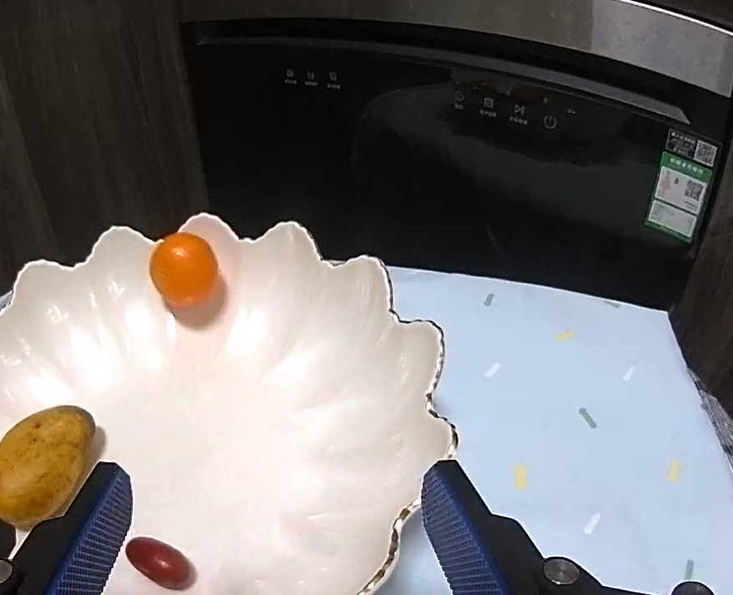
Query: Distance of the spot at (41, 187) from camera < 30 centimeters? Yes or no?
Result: no
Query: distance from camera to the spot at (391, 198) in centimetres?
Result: 51.8
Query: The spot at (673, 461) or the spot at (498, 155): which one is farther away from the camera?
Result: spot at (498, 155)
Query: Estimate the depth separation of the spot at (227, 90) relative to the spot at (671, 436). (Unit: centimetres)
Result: 29.3
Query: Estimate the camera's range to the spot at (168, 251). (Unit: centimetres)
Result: 28.5
